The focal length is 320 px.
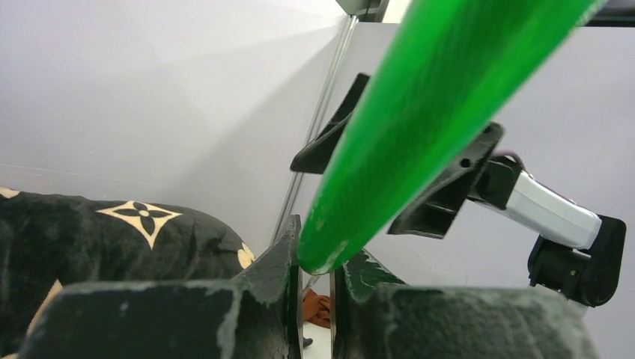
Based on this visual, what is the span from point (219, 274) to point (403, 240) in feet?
1.750

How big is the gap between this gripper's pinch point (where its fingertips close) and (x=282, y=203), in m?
1.008

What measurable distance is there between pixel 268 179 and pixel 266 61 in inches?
14.34

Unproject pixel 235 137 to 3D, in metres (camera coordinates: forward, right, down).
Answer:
(0.900, -0.243, -0.120)

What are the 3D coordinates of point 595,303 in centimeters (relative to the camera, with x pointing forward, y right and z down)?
(44.4, 37.9, 17.0)

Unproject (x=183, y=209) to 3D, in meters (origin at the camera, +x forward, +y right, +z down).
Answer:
(0.695, -0.299, 0.062)

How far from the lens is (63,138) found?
1.951 feet

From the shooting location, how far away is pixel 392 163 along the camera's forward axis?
60mm

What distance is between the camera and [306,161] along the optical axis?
26.4cm

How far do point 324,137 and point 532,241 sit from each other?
0.732 m

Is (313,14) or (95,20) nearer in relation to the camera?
(95,20)

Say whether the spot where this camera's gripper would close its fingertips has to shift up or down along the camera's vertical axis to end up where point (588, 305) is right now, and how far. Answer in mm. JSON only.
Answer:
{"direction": "down", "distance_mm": 154}

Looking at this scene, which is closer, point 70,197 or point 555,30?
point 555,30

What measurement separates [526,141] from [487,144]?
0.651 m

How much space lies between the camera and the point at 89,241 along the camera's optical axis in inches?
18.32

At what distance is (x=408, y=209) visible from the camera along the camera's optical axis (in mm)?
226

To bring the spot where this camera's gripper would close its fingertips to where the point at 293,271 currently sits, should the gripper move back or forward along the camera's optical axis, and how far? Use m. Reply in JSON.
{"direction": "back", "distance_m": 0.061}

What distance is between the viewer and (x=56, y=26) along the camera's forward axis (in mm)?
544

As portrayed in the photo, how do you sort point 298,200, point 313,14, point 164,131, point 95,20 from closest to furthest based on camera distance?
point 95,20 → point 164,131 → point 313,14 → point 298,200

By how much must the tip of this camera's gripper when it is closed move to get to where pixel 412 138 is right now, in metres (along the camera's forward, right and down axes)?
(-0.093, 0.017, -0.026)

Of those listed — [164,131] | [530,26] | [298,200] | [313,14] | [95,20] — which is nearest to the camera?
[530,26]

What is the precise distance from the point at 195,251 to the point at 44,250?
8.75 inches

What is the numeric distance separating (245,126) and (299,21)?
35.6cm

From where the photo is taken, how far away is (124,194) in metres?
0.712

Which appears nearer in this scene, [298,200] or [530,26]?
[530,26]

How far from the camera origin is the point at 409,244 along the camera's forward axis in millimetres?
922

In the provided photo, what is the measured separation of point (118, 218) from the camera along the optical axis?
539 millimetres
